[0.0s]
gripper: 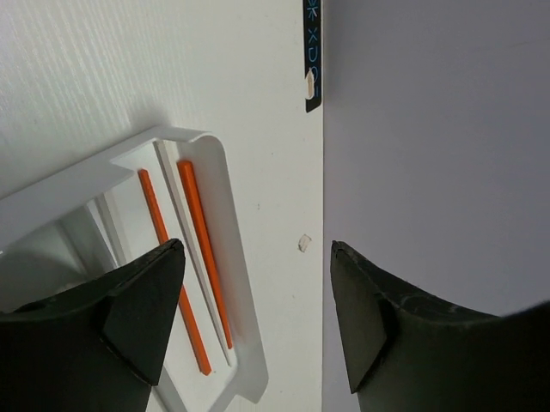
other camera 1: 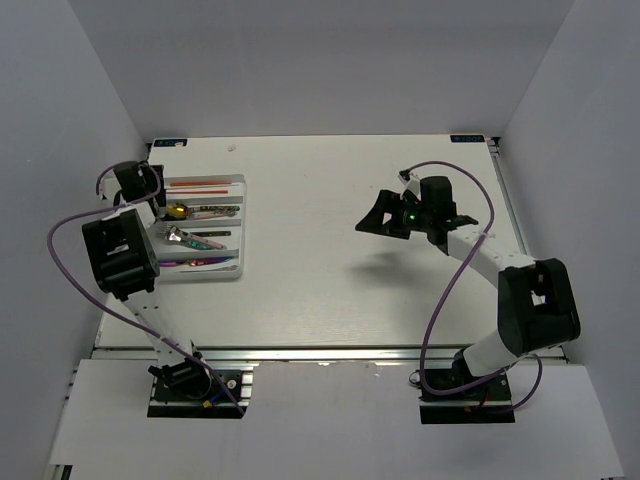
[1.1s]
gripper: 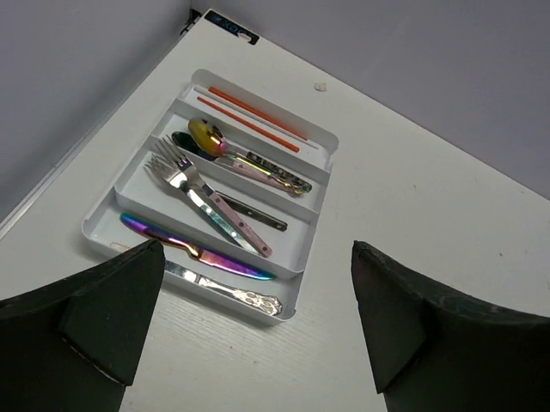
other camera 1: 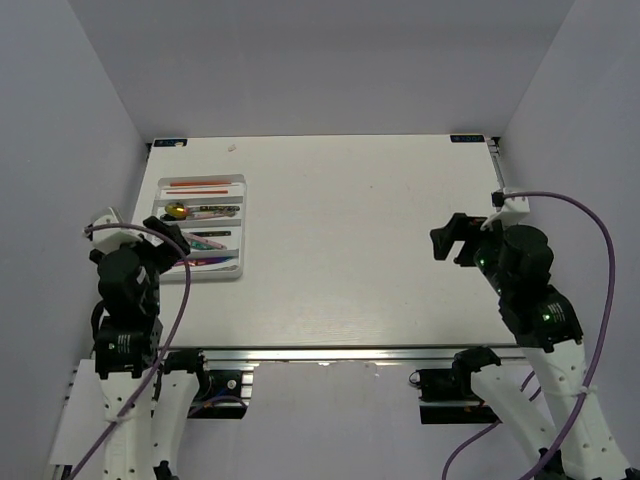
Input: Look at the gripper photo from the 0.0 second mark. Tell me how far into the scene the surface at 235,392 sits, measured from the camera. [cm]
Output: ~32.4 centimeters.
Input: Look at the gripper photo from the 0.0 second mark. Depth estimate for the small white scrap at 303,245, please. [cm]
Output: ~40.5 centimeters.
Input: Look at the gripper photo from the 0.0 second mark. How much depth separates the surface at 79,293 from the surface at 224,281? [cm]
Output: ~17.6 centimeters.
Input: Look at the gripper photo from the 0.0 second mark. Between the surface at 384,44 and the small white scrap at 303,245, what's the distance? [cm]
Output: ~22.7 centimeters.
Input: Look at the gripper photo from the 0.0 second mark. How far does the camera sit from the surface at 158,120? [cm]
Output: ~18.9 centimeters.
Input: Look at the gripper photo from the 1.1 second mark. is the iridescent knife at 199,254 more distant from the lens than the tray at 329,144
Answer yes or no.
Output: No.
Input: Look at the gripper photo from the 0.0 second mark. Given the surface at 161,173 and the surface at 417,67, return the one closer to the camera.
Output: The surface at 161,173.
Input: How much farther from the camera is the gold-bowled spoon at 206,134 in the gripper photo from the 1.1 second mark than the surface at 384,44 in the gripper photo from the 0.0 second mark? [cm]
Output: 18.8 centimeters.
